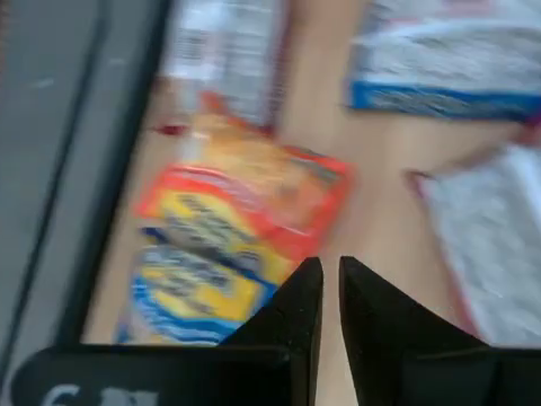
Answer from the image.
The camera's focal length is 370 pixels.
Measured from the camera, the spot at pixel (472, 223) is 21.4 cm away.
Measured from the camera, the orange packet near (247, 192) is 27.2 cm away.
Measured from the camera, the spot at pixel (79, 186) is 162.1 cm away.
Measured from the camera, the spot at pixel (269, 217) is 26.9 cm away.
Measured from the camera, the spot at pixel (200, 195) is 28.6 cm away.
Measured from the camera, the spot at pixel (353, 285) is 8.3 cm away.
